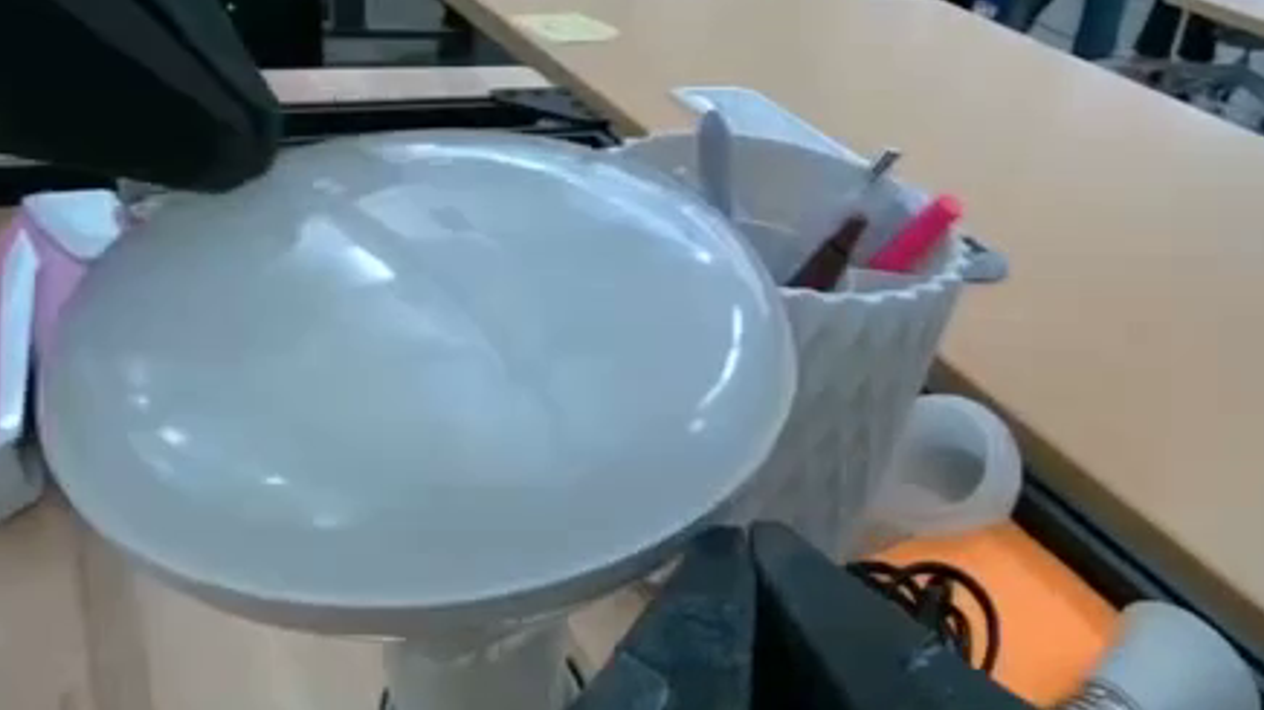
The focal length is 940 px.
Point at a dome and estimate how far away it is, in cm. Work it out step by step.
Location: (418, 366)
Endpoints: (43, 426), (786, 338)
Apparent size = √((786 − 43)² + (426 − 338)²) = 748 px
Physical size ≈ 8.9 cm
Distance = focal length × physical size ÷ apparent size = 940 × 8.9 ÷ 748 = 11.2 cm
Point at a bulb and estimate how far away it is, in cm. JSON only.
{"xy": [1166, 699], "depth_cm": 27.2}
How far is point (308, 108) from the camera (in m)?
0.558
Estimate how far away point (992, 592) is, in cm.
33.7
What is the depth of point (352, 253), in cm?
11.8
